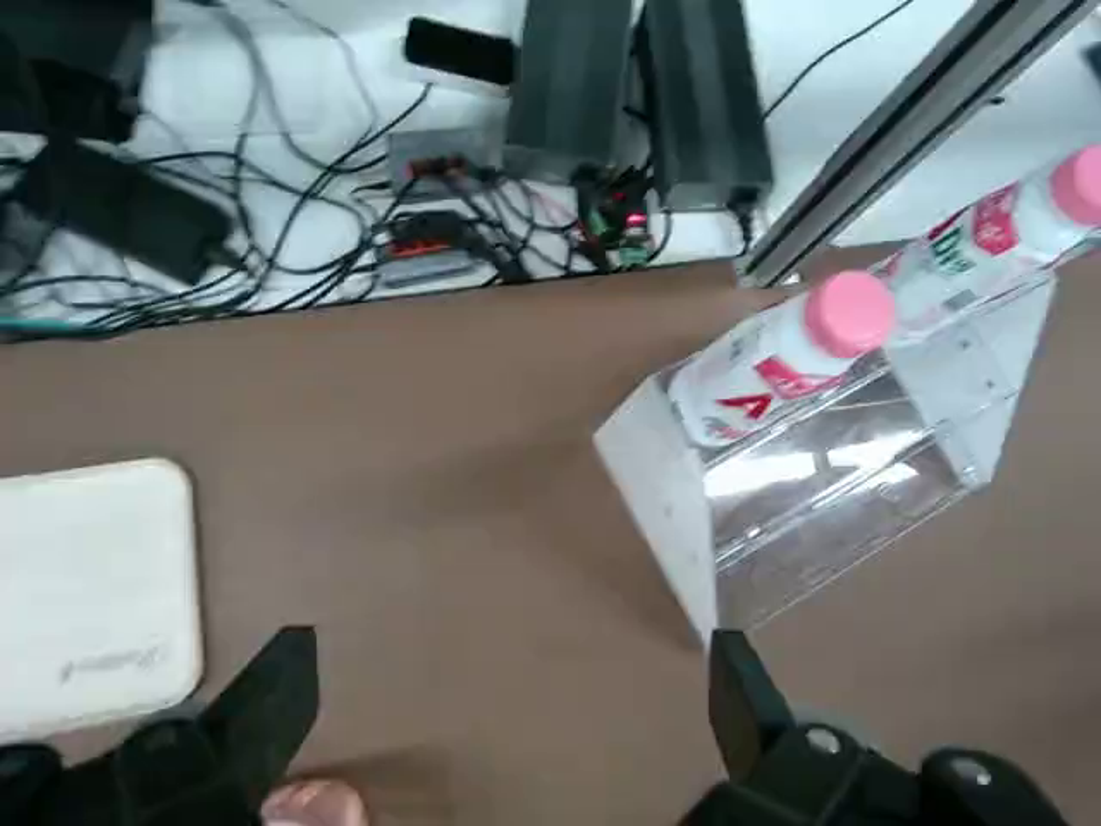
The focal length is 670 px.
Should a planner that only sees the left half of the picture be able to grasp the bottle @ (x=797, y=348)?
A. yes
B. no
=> B
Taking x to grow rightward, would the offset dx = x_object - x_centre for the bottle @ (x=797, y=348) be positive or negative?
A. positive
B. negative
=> A
